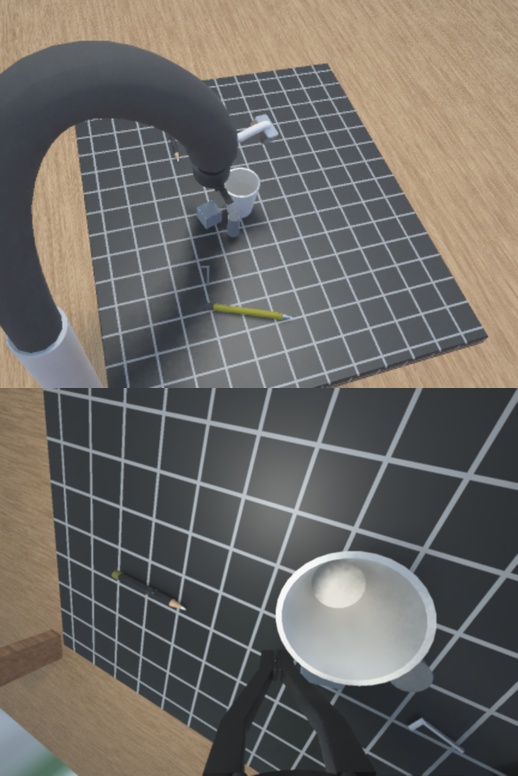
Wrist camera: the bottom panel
Question: Find the distance between the pencil seen at <147, 590> and the camera. Reply in plain English.
Answer: Its depth is about 0.225 m.

Question: Need depth of the cup seen at <356, 619> from the camera. Reply in plain English.
Answer: Approximately 0.139 m.

Question: Roughly how far is the pencil seen at <147, 590> from the hex key seen at <424, 722> in the actual scene? Reply in plain English.
Answer: 0.303 m or so.

Question: At what distance from the camera does the hex key seen at <424, 722> appear? Reply in plain English.
Answer: I'd estimate 0.162 m.

Question: Please estimate how far the cup seen at <356, 619> lies from pixel <391, 534>. Reply in plain English.
Answer: Around 0.068 m, point to point.

Question: What depth would a depth sensor at the camera report for pixel <34, 504>? Reply in plain English.
Answer: Looks like 1.722 m.

Question: Is pixel <94, 391> farther from the camera than pixel <391, 534>? Reply YES or NO.
Answer: YES

Question: Camera distance of pixel <144, 528>? Reply in plain English.
Answer: About 0.216 m.

